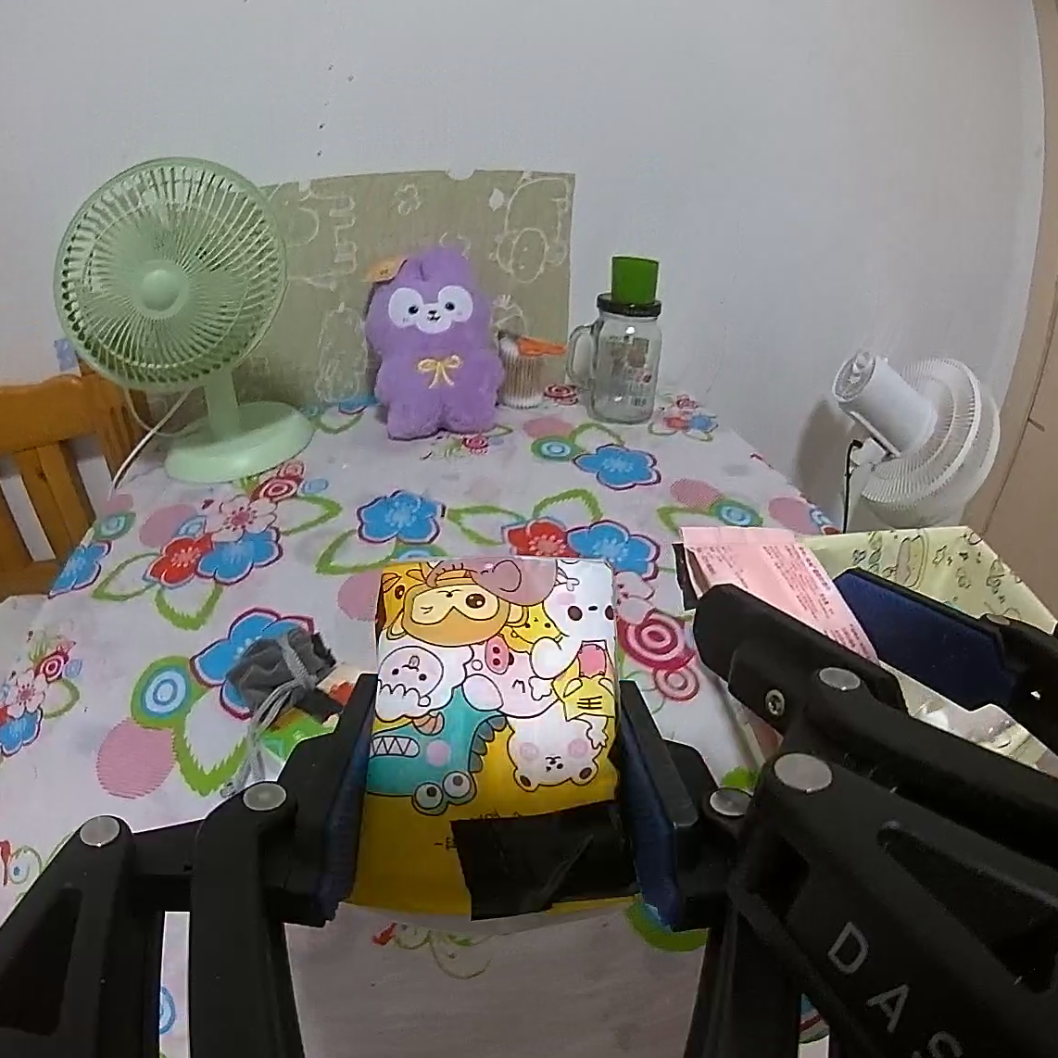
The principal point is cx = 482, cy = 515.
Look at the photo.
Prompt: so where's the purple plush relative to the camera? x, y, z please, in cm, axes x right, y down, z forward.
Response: -6.3, -21.4, 57.6

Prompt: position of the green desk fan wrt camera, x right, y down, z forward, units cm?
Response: -26.4, -22.0, 37.6

